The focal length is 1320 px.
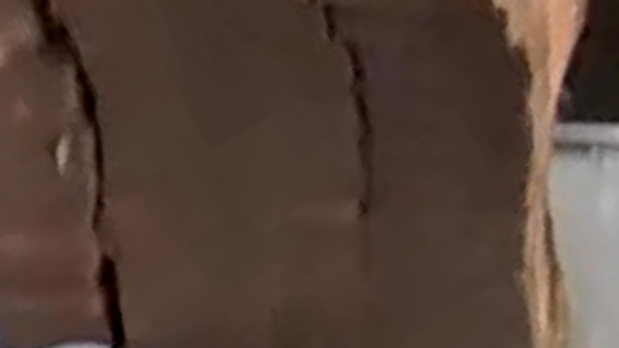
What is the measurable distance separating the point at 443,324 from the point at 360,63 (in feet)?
0.738

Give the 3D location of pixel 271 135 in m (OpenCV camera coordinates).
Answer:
(-0.026, -0.027, 0.930)

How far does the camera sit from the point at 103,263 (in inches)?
40.03

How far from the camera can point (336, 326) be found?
1006mm

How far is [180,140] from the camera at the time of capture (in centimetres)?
94.6

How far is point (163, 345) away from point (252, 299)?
0.084 metres

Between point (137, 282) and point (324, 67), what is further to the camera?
point (137, 282)

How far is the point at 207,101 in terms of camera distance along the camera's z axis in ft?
3.028

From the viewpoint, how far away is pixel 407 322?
0.985 metres

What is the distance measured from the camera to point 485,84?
33.13 inches

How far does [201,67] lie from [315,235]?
0.508 feet

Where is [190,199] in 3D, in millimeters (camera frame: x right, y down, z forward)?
(-87, 19, 976)

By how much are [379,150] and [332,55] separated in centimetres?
8.0

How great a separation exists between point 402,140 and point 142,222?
0.217m

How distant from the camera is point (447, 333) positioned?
98.0 centimetres

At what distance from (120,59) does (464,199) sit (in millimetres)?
254

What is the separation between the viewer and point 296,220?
0.967 meters

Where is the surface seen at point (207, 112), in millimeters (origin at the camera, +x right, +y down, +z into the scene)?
(-71, -43, 928)

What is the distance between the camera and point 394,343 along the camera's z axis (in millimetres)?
999
